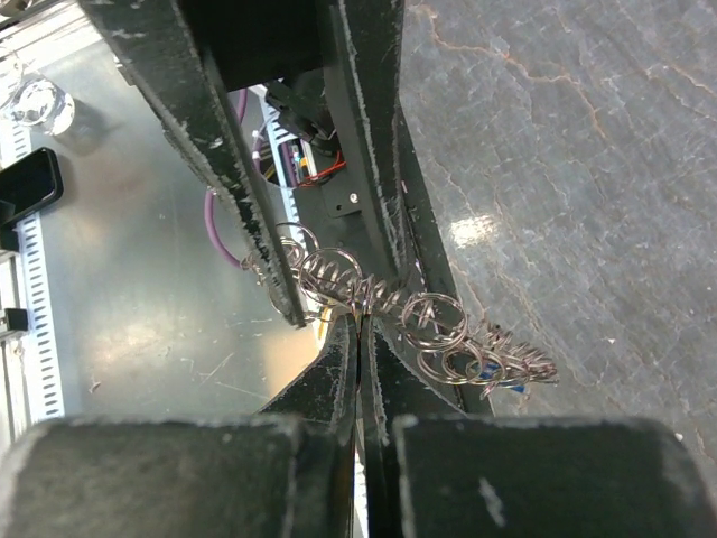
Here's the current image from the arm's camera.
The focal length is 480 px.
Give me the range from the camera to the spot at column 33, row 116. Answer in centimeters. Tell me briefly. About 62.6 cm from the camera.
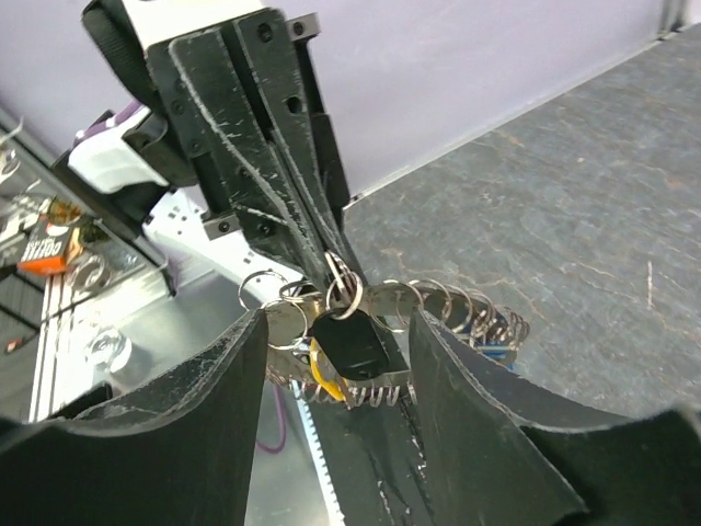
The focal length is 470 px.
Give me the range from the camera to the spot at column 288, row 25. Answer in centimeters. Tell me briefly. About 20.2 cm from the camera.
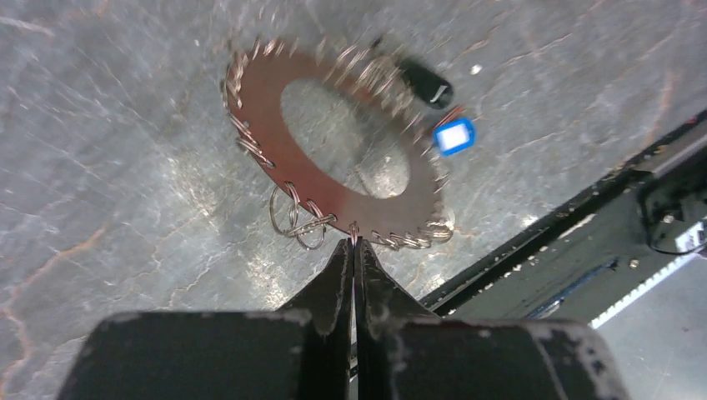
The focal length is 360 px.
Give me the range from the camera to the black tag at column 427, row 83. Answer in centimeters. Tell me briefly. About 26.6 cm from the camera.
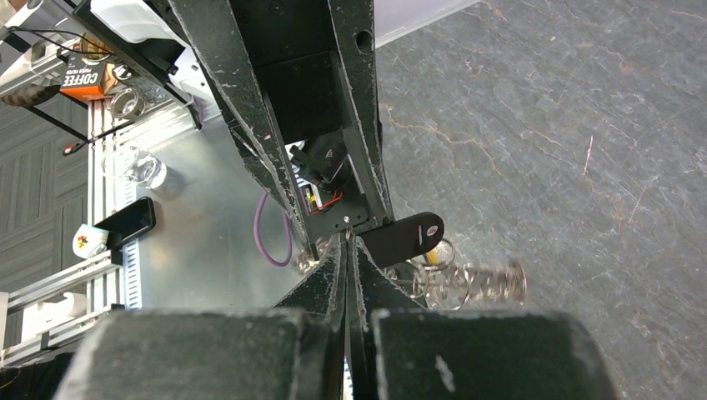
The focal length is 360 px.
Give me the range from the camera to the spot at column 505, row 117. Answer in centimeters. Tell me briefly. About 60.4 cm from the camera.
